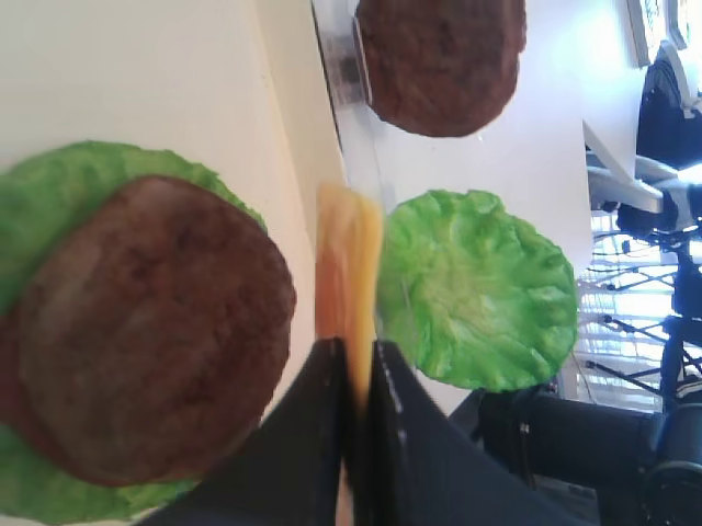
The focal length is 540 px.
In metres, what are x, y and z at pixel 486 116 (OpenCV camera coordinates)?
(0.063, -0.058, 0.253)

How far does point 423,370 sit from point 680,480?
0.677 feet

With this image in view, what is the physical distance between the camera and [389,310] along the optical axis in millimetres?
302

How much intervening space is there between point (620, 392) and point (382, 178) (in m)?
3.936

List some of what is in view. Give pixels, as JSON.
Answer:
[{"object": "cheese", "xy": [349, 258]}]

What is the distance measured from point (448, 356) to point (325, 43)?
7.34 inches

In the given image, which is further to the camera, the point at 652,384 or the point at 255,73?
the point at 652,384

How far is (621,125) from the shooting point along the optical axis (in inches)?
39.57

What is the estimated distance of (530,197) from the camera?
508 mm

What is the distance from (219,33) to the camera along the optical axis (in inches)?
8.82

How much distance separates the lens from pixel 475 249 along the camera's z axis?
283 mm

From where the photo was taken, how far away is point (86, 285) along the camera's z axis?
0.465 ft

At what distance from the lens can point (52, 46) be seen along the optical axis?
175mm

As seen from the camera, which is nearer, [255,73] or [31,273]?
[31,273]

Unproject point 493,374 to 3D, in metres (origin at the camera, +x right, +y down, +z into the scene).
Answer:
(0.079, 0.076, 0.303)

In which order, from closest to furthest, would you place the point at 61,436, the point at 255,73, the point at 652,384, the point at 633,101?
1. the point at 61,436
2. the point at 255,73
3. the point at 633,101
4. the point at 652,384

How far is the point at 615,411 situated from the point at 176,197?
0.411m

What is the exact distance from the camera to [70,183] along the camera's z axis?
0.520 feet
